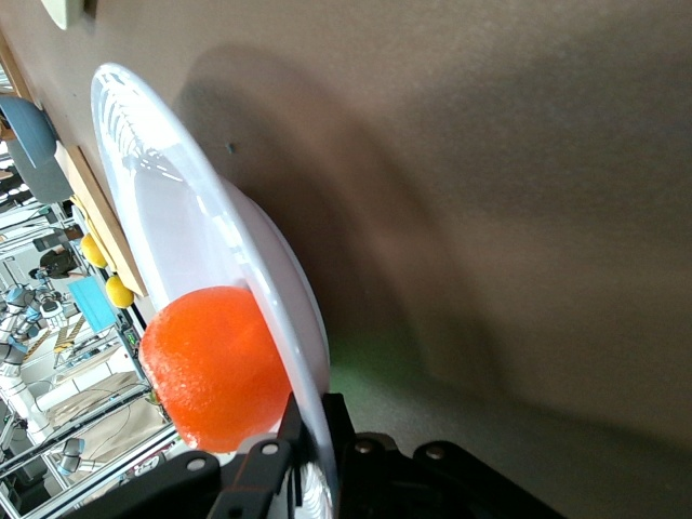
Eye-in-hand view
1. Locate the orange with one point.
x=211, y=368
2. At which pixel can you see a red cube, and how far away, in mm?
Not in this picture
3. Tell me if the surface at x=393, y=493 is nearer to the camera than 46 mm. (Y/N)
N
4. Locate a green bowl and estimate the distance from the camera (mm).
Green bowl not visible
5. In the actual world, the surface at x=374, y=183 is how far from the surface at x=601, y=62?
~61 mm
